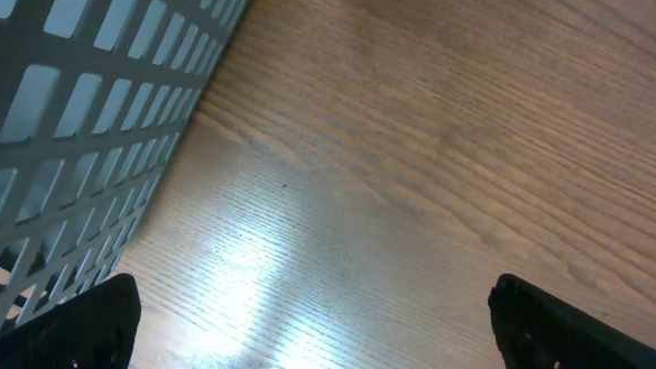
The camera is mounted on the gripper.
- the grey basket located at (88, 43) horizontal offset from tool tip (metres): 0.077 left
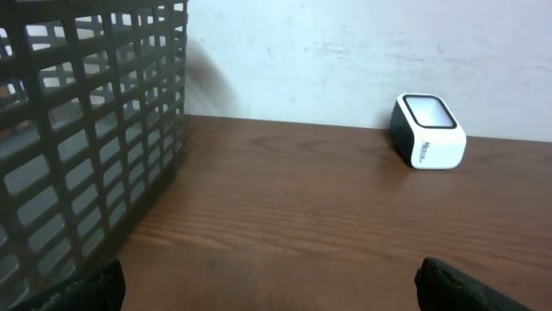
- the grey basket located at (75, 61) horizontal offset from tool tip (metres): 0.121 left
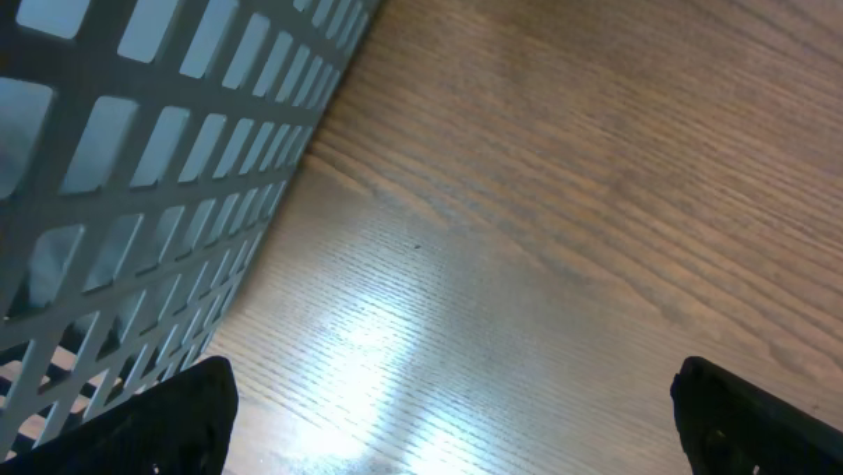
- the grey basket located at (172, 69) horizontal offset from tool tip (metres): 0.077 left
